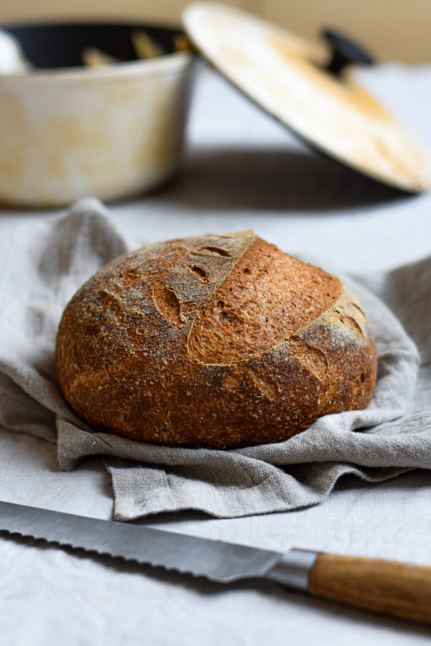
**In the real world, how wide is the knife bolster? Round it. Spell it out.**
Two centimetres

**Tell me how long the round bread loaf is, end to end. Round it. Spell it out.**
Seventeen centimetres

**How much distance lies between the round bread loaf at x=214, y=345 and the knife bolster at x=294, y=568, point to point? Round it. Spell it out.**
Thirteen centimetres

